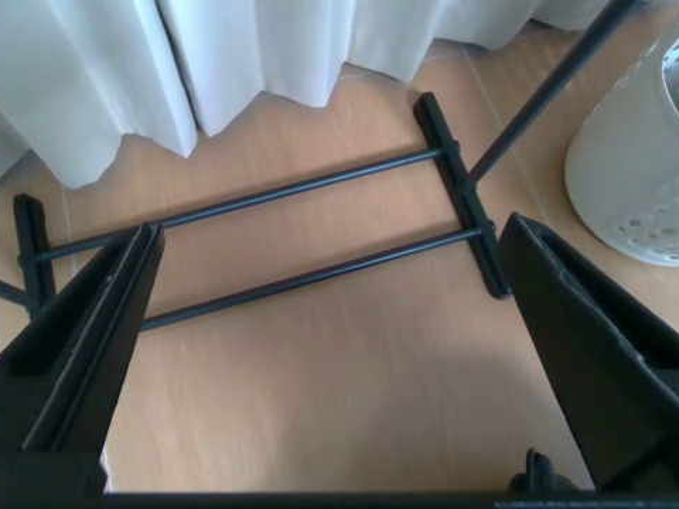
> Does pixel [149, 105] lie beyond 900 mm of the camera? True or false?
False.
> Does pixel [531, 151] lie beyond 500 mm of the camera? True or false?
True.
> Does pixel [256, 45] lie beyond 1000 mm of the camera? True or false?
False.
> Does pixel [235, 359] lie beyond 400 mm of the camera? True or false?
True.
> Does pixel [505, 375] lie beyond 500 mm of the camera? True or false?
True.
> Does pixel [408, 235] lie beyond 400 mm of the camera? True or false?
True.
